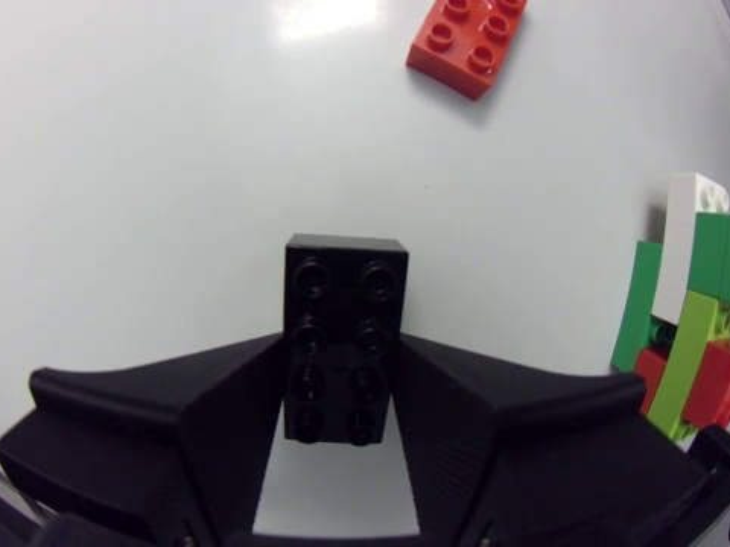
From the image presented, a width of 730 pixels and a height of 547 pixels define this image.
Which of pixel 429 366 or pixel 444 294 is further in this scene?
pixel 444 294

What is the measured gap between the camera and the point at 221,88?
11.5 cm

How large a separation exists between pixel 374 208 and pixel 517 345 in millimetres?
85

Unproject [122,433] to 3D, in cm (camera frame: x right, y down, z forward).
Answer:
(-3.0, 2.2, 3.3)

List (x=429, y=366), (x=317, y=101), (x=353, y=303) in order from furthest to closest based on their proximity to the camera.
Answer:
1. (x=317, y=101)
2. (x=353, y=303)
3. (x=429, y=366)

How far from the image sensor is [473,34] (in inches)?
3.77

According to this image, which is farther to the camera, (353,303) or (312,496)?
(312,496)

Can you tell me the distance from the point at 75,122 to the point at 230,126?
9.3 cm

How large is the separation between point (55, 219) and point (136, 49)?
0.317 feet

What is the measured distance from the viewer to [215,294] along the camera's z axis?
0.132 meters

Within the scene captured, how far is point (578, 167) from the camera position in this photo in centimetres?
12.4

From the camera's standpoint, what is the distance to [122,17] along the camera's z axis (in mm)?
104

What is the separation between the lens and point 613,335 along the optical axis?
0.140 m

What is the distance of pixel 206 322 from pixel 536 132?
0.521 ft

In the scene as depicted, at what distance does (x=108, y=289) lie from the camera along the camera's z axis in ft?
0.431

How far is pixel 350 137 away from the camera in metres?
0.121

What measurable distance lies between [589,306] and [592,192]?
0.051 metres

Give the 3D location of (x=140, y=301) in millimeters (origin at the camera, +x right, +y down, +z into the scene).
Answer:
(-101, 15, 133)

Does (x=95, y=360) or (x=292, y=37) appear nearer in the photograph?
(x=292, y=37)

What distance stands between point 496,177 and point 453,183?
18 mm

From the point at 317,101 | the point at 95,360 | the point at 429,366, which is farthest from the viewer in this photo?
the point at 95,360

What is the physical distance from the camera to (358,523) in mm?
160

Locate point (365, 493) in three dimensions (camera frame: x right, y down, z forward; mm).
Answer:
(3, 115, 155)
